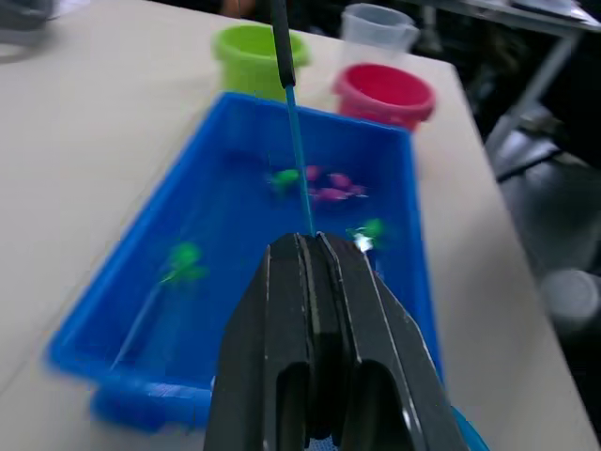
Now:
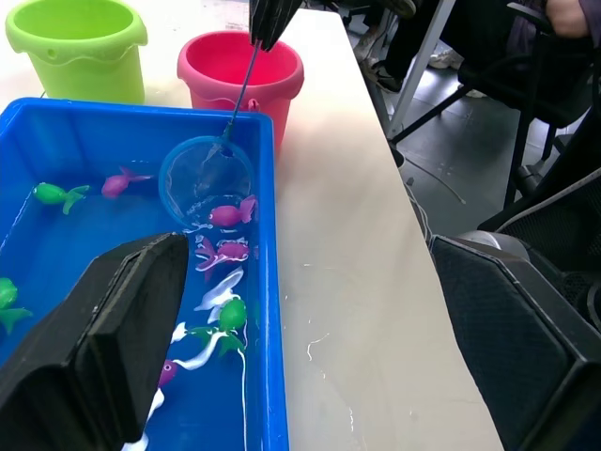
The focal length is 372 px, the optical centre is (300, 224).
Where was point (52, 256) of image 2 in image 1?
[230, 208]
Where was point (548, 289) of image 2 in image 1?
on the gripper
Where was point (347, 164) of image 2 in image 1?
[455, 187]
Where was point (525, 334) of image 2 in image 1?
on the gripper
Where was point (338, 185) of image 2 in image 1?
[447, 202]
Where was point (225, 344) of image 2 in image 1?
hidden
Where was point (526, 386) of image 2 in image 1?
on the gripper
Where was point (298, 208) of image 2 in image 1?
hidden
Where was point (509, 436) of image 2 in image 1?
on the gripper
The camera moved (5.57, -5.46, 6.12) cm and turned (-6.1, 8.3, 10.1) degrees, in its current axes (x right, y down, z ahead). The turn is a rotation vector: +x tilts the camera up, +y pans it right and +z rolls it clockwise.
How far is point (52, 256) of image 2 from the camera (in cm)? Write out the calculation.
Match in image 1: (230, 208)
Lens distortion: small
With the camera's turn undone = (230, 208) rotated by (6.1, -8.3, -10.1) degrees = (166, 185)
Parallax in x = 166 - 52 = 114 px
Pixels from centre = 166 - 300 = -134 px
Depth = (focal length * move right - pixels from centre * move ahead) / parallax = (372 * 5.57 - (-134) * 6.12) / 114 = (2072.04 - (-820.08)) / 114 = 2892.12 / 114 = 25.4 cm
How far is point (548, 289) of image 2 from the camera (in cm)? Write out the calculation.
Match in image 1: it moves with the camera, so can't triangulate
Depth by eye ≈ 6.5 cm
